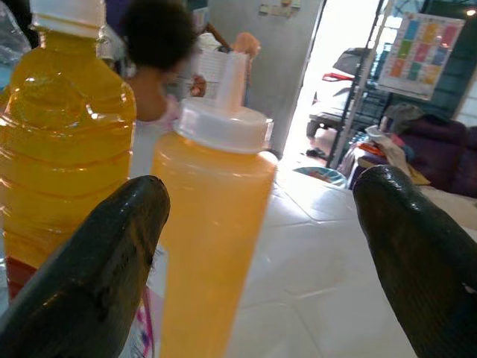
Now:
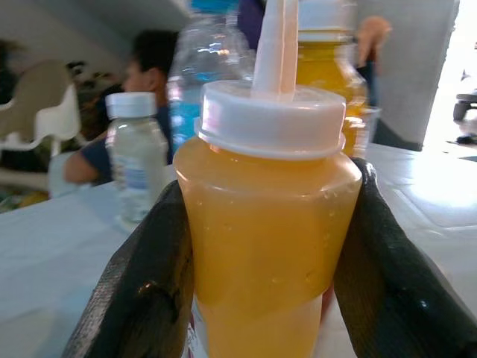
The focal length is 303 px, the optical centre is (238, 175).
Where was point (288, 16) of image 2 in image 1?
moved
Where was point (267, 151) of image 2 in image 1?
moved
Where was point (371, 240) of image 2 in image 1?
on the gripper
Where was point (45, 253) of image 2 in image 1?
out of view
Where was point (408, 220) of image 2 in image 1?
hidden
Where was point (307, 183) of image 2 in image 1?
moved
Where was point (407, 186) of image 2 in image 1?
hidden
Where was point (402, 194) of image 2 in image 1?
hidden
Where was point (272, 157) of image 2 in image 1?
moved
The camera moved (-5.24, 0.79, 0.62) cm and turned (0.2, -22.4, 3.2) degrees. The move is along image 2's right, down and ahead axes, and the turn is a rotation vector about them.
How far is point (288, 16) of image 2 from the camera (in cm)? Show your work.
In image 1: it moved, so can't triangulate
Estimated depth ~ 6.3 cm
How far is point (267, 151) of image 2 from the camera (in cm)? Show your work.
In image 1: it moved, so can't triangulate
Estimated depth ~ 6.2 cm
